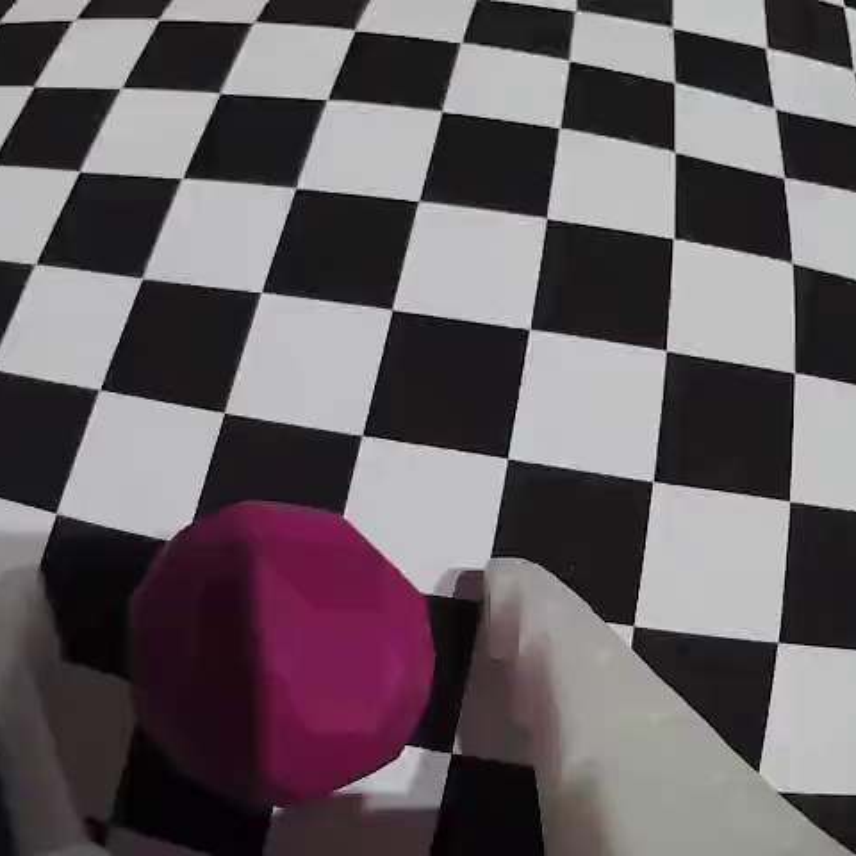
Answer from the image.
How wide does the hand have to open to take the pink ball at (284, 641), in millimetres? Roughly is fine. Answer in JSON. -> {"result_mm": 32}
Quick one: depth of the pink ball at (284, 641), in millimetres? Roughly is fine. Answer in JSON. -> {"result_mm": 91}
